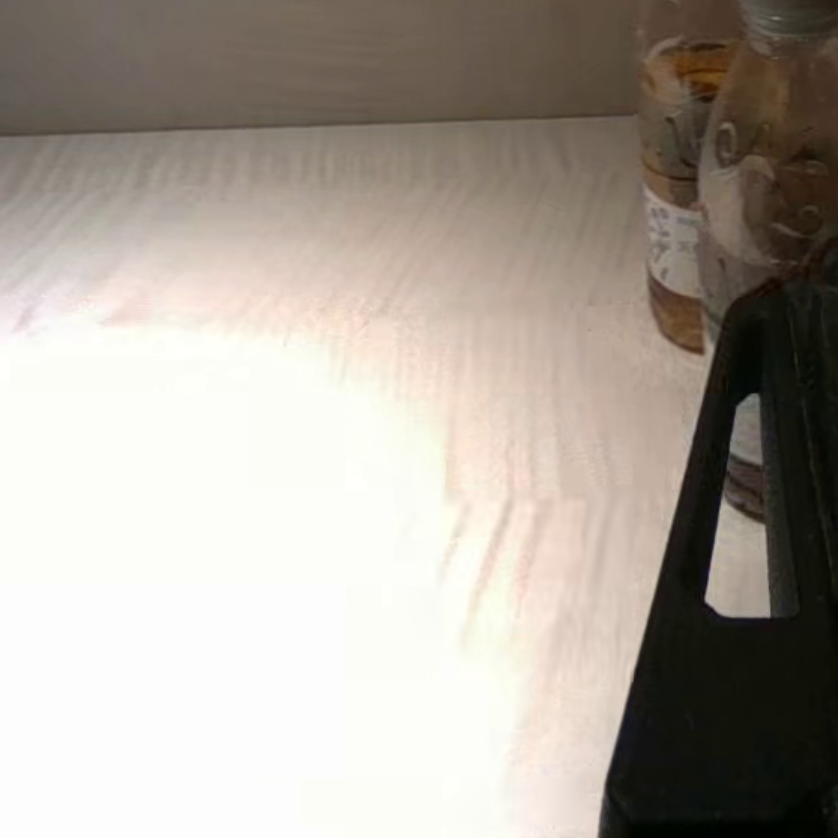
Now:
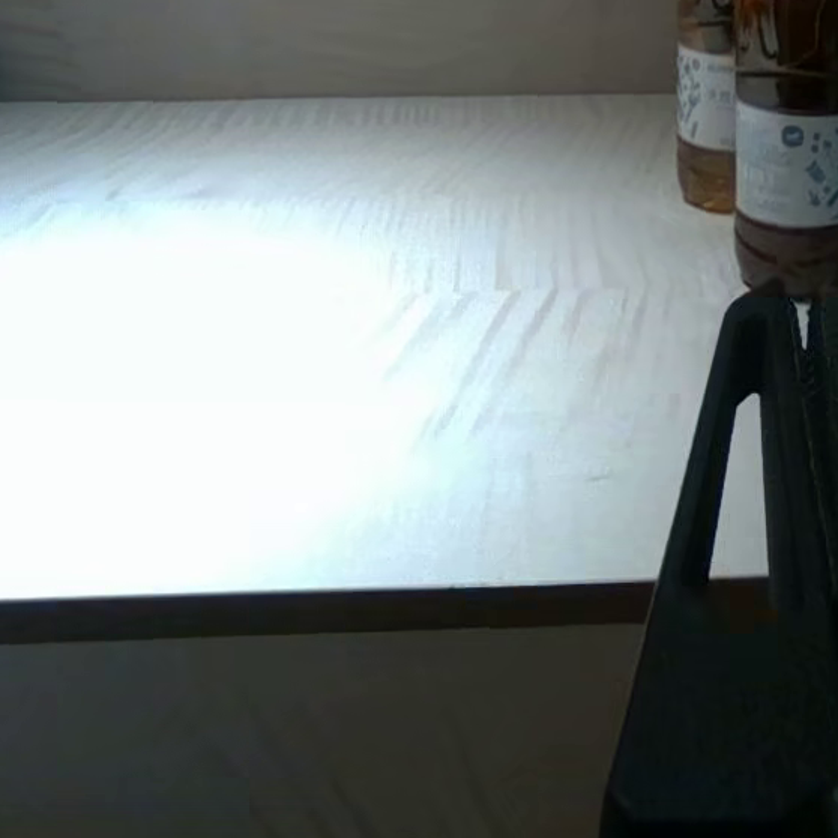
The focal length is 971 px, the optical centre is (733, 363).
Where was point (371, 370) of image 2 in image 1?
[305, 643]
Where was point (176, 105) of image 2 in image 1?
[94, 145]
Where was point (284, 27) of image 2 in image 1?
[203, 59]
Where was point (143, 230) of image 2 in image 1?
[58, 383]
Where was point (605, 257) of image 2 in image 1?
[566, 435]
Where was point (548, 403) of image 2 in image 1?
[496, 707]
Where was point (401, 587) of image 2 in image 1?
out of view
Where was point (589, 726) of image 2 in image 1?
out of view
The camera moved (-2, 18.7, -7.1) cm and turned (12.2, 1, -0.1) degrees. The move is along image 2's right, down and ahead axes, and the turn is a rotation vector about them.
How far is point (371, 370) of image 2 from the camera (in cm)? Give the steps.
Same point in image 1: (305, 643)
Lens distortion: small
With the camera's turn undone = (305, 643) rotated by (-12.2, -1, 0.1) degrees = (243, 888)
Parallax in y = 888 - 370 = 518 px
Pixels from centre = 888 - 363 = 525 px
Depth = (focal length × move down - pixels from centre × move ahead) / parallax = (971 × 18.7 - 525 × (-7.1)) / 518 = (18157.7 - (-3727.5)) / 518 = 21885.2 / 518 = 42.2 cm
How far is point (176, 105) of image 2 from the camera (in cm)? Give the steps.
Same point in image 1: (94, 145)
Lens distortion: small
With the camera's turn undone = (94, 145) rotated by (-12.2, -1, 0.1) degrees = (86, 353)
Parallax in y = 353 - 105 = 248 px
Pixels from centre = 353 - 363 = -10 px
Depth = (focal length × move down - pixels from centre × move ahead) / parallax = (971 × 18.7 - (-10) × (-7.1)) / 248 = (18157.7 - 71) / 248 = 18086.7 / 248 = 72.9 cm
